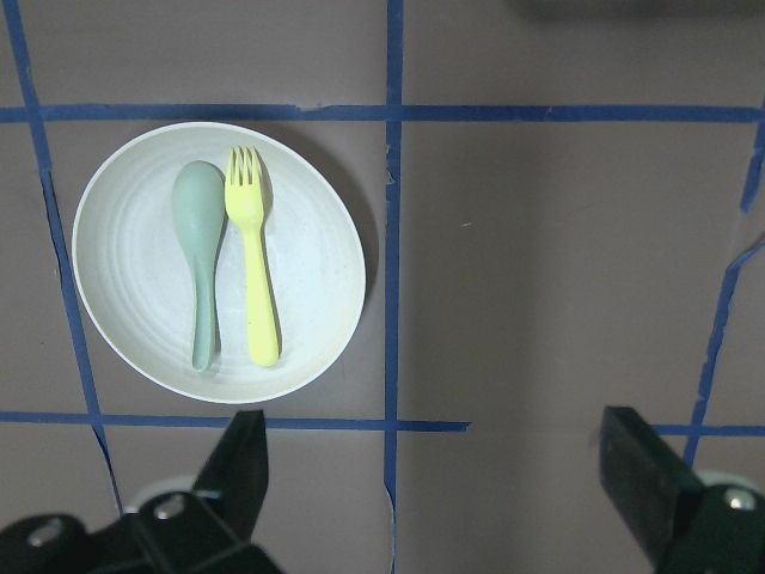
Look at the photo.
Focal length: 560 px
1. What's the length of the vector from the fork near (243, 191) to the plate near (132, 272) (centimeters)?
10.8 cm
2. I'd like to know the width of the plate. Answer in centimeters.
19.7 cm
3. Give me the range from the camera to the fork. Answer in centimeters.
36.4 cm
